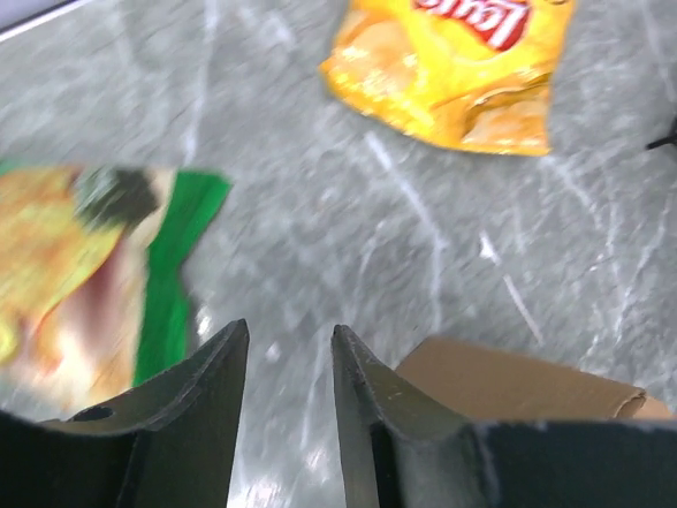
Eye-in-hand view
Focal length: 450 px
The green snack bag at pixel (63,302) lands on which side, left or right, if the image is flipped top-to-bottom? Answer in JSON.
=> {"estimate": "left"}
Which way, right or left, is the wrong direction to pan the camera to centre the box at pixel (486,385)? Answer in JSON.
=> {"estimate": "left"}
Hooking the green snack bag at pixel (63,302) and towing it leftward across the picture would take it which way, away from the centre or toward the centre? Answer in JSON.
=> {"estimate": "away from the centre"}
